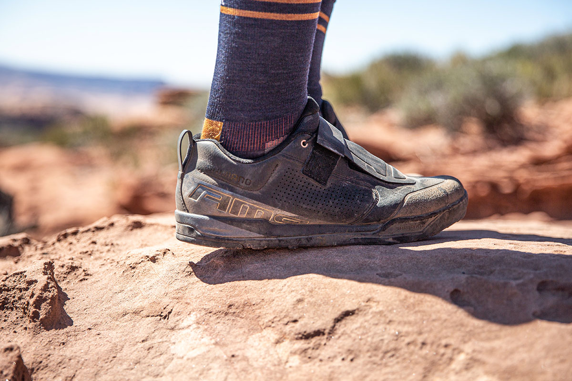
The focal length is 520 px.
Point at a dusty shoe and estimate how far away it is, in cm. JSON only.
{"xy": [308, 195], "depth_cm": 51.4}
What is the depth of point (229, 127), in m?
0.511
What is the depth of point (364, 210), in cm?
52.0
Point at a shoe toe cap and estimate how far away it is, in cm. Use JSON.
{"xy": [432, 197], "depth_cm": 53.8}
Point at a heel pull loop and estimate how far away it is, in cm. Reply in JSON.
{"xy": [180, 147], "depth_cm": 48.6}
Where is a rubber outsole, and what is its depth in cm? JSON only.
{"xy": [320, 239], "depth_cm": 52.2}
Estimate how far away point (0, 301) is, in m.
0.480
